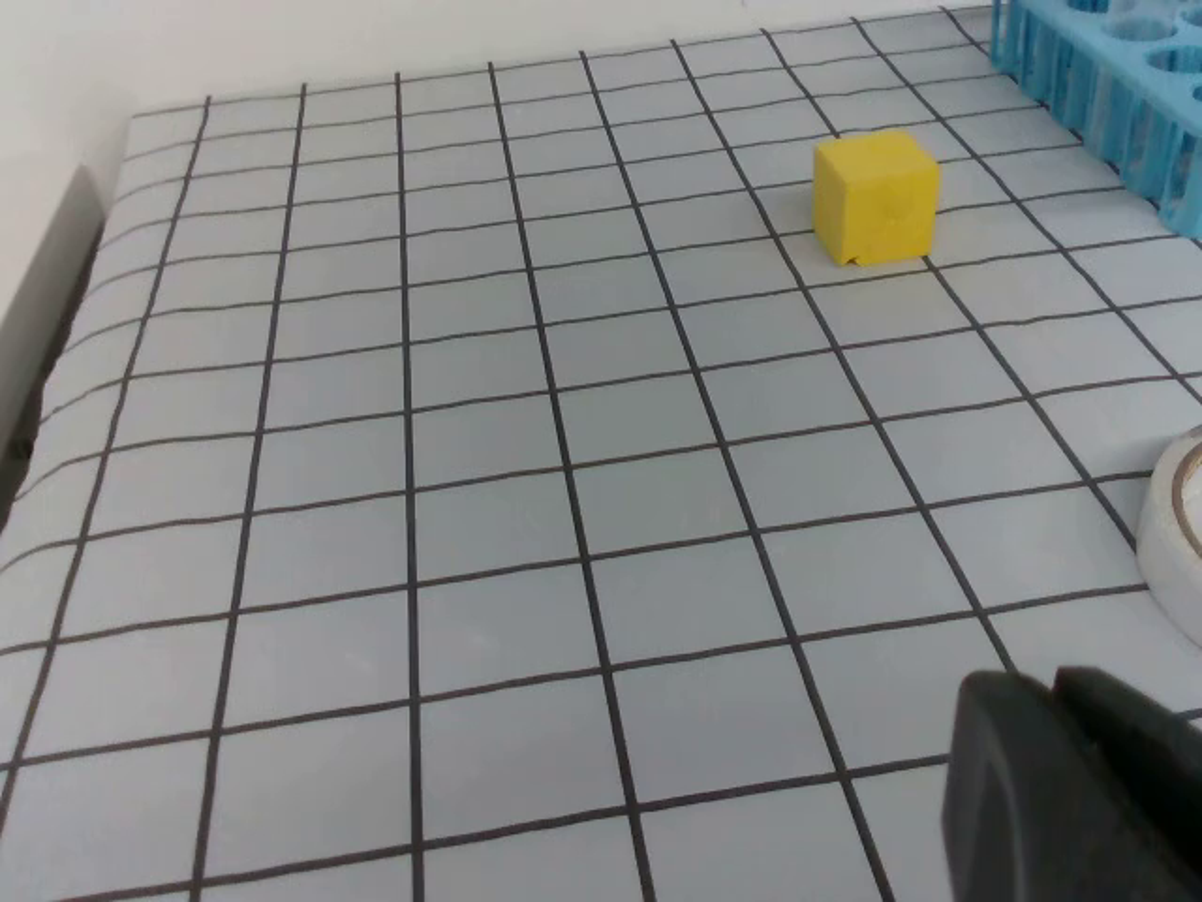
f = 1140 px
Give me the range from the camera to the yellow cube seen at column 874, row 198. 444 mm from the camera.
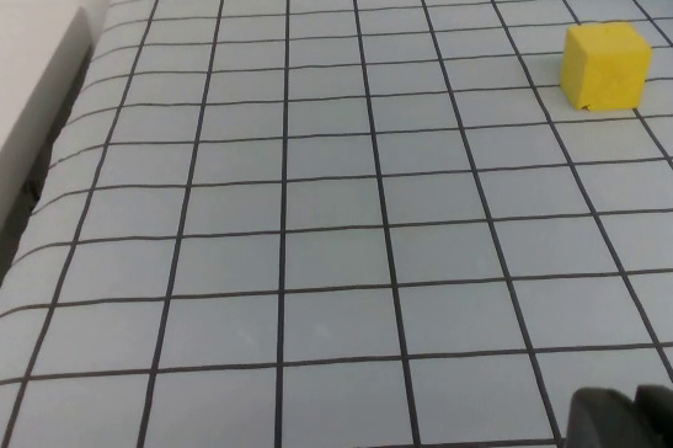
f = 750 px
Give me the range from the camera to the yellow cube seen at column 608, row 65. 434 mm from the camera.
